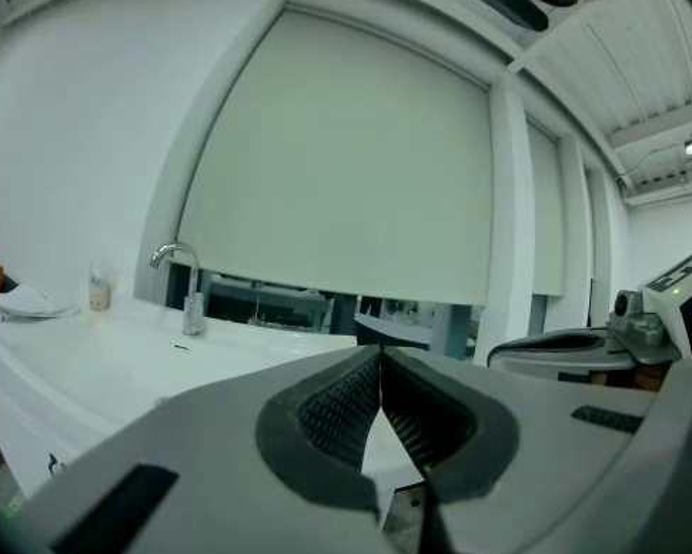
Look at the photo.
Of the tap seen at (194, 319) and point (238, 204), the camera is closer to the tap seen at (194, 319).
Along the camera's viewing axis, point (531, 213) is 88.4 cm out.
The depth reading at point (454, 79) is 86.9 cm.
